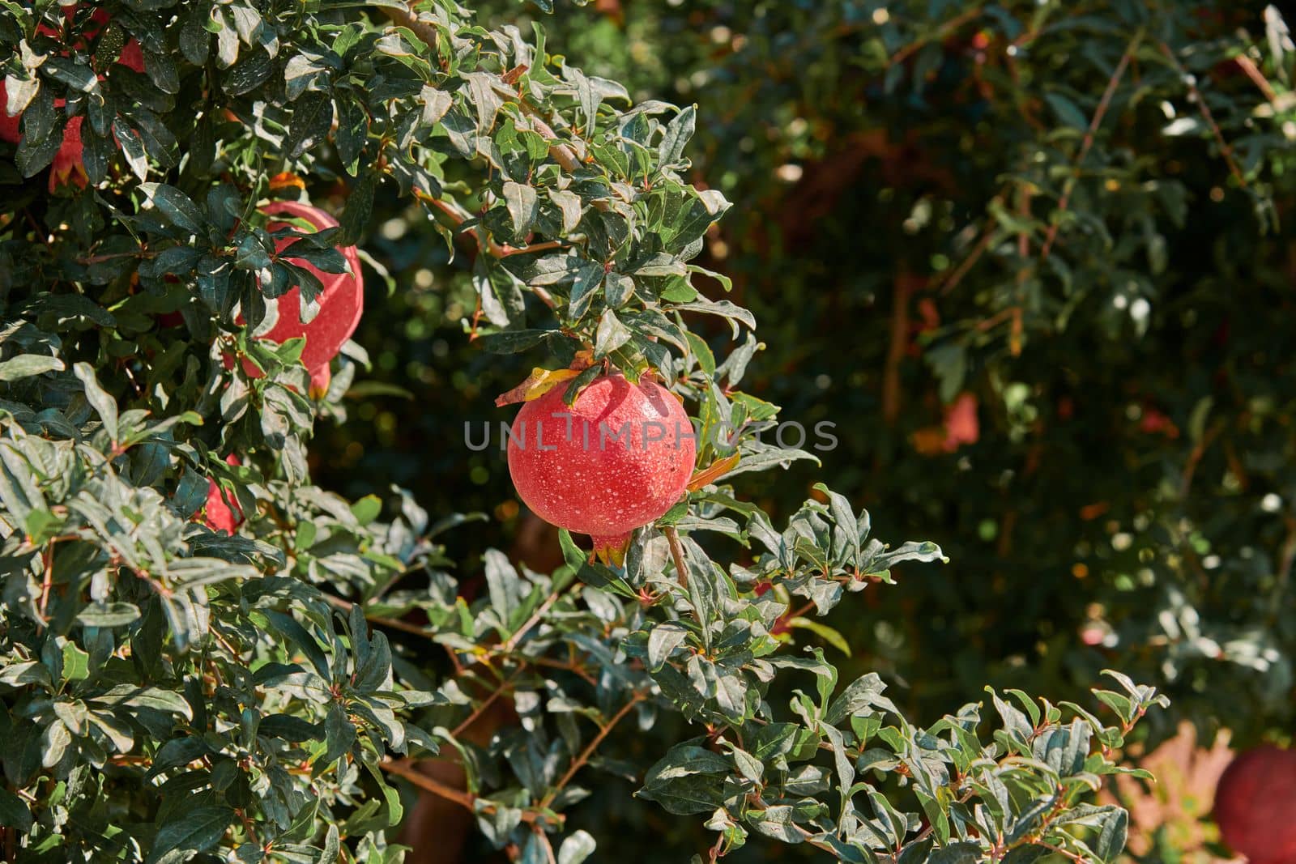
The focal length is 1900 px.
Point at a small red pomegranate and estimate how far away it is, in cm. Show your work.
Pixel: (602, 457)
Opposite edges: (509, 473), (693, 442)
Apparent size = √((693 - 509)² + (473 - 442)²) = 187 px
Actual size ≈ 7.9 cm
Depth = focal length · actual size / apparent size = 1900 · 7.9 / 187 = 80.3 cm
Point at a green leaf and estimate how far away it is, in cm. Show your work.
Pixel: (99, 399)
Opposite edges: (79, 363), (117, 440)
Apparent size = √((117 - 79)² + (440 - 363)²) = 86 px
Actual size ≈ 3.3 cm
Depth = focal length · actual size / apparent size = 1900 · 3.3 / 86 = 72.9 cm
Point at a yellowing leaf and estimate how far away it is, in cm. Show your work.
Pixel: (535, 385)
Opposite edges: (496, 403), (574, 369)
Apparent size = √((574 - 496)² + (403 - 369)²) = 85 px
Actual size ≈ 3.8 cm
Depth = focal length · actual size / apparent size = 1900 · 3.8 / 85 = 84.9 cm
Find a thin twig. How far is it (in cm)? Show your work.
Pixel: (1089, 142)
Opposite edges: (1040, 258), (1140, 27)
Apparent size = √((1140 - 1040)² + (258 - 27)²) = 252 px
Actual size ≈ 16.8 cm
Depth = focal length · actual size / apparent size = 1900 · 16.8 / 252 = 126.7 cm
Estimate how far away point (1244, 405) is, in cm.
149.0
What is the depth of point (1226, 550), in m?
1.447
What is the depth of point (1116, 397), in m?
1.595
